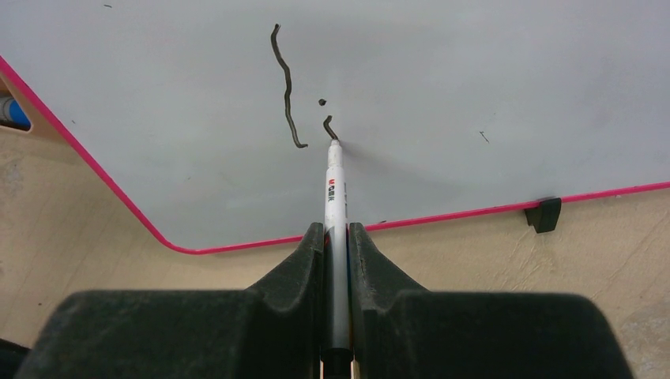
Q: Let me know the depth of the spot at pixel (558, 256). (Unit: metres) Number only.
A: 0.258
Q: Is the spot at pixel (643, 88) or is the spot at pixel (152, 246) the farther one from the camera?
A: spot at pixel (152, 246)
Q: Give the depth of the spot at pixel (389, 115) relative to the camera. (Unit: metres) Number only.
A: 0.188
